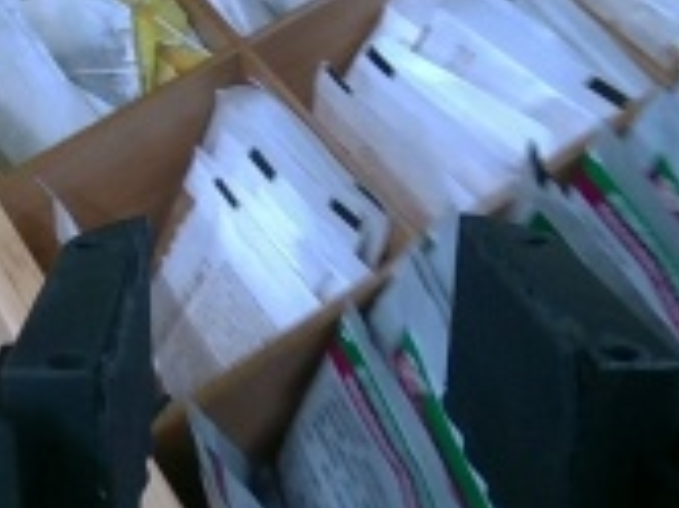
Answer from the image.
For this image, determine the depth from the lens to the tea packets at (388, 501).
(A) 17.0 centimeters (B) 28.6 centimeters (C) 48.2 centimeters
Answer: A
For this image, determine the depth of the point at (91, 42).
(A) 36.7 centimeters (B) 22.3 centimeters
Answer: B
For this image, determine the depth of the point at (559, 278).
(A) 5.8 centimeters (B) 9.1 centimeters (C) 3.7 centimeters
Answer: B
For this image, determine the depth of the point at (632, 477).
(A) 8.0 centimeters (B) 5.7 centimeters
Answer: A
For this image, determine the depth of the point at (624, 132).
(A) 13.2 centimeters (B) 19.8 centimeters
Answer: B
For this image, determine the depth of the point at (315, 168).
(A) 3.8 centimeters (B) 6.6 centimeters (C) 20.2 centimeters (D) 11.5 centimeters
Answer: C
